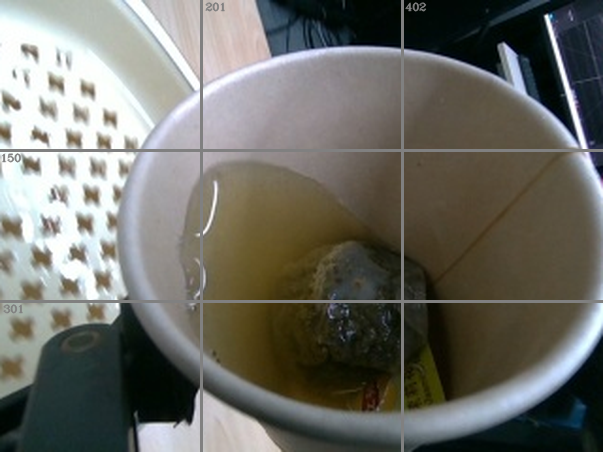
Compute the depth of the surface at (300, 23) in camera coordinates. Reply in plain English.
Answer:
1.77 m.
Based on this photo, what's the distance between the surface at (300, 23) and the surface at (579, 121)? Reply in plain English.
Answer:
Close to 1.18 m.
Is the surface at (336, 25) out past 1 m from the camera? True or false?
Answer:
True.
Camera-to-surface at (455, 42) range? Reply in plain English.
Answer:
1.47 m from the camera.
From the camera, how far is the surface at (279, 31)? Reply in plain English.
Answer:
1.70 m.
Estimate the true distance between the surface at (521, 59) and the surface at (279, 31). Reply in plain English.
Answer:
~0.93 m
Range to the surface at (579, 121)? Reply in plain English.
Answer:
About 1.52 m from the camera.
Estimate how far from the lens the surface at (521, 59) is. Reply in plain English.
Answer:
It's about 1.46 m away.
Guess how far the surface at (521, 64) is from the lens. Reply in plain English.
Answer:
It's 1.44 m away.
